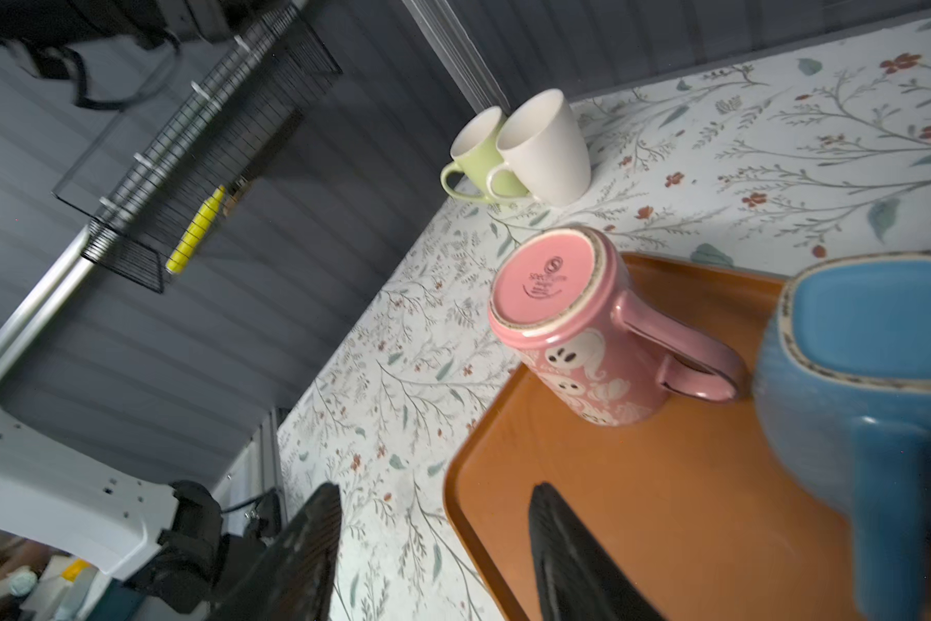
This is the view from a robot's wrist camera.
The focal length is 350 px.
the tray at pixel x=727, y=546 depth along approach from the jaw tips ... 1.8in
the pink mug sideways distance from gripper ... 3.5in to the right
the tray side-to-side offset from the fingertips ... 6.2in to the right
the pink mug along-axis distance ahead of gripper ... 3.9in
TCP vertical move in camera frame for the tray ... down
